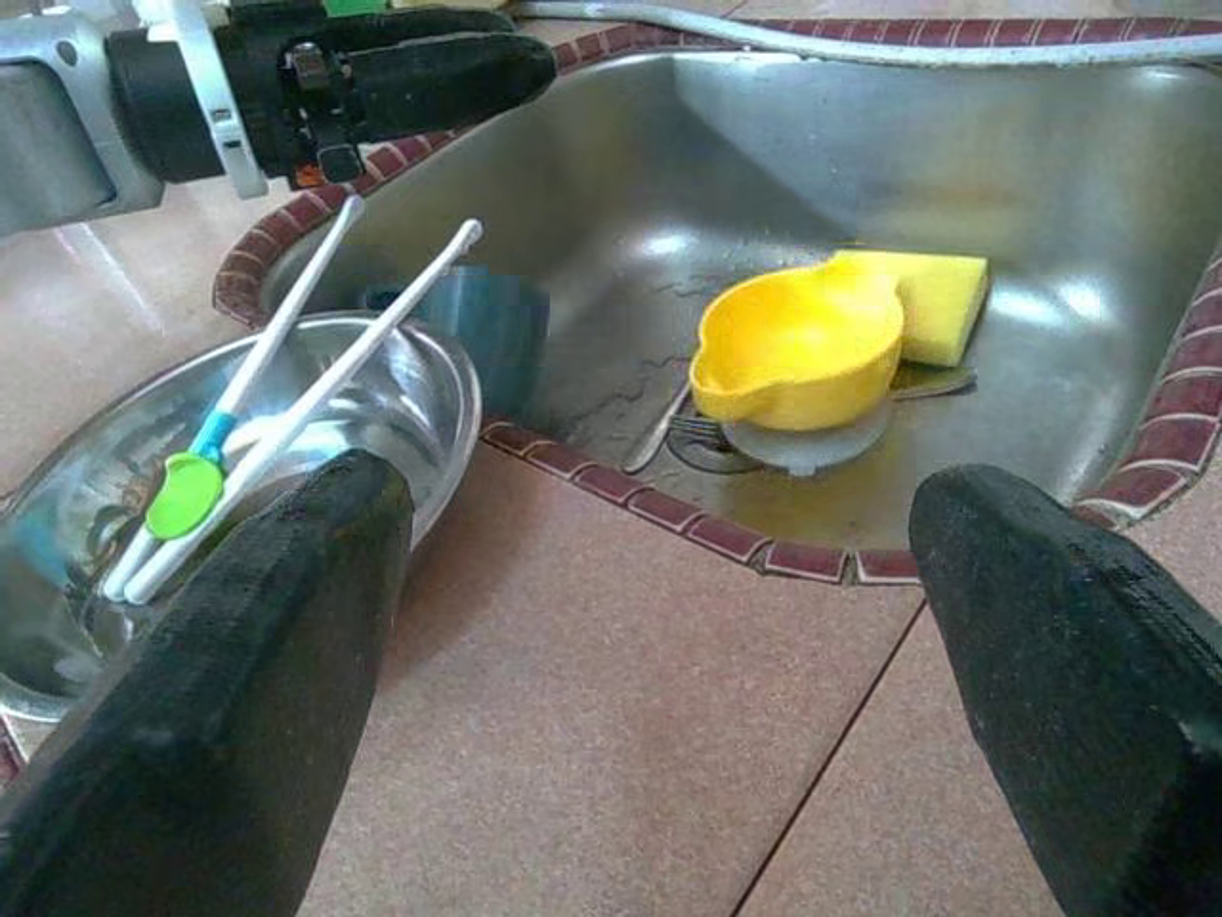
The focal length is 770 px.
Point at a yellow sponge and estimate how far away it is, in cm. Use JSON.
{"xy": [944, 287], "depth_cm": 44.5}
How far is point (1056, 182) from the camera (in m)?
0.390
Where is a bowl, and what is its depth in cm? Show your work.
Location: (799, 342)
Opposite edges: (699, 334), (898, 352)
Size in the image = sqrt((898 - 699)**2 + (352 - 334)**2) = 200 px
True size ~ 10.6 cm
Depth = focal length * true size / size in the image = 770 * 10.6 / 200 = 40.8 cm
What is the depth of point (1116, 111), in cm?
35.1
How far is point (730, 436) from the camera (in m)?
0.429
